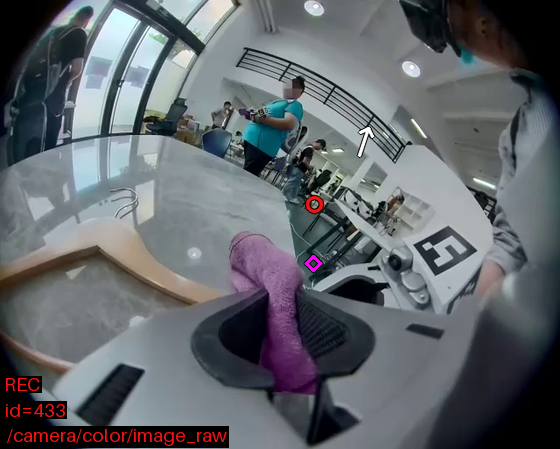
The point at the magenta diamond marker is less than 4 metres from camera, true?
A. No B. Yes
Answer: B.
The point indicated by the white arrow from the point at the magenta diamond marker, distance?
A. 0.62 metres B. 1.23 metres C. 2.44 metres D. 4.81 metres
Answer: D.
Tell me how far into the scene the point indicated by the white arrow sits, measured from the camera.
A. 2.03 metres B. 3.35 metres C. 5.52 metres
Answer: B.
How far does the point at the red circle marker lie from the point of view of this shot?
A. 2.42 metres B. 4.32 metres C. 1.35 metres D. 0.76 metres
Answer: B.
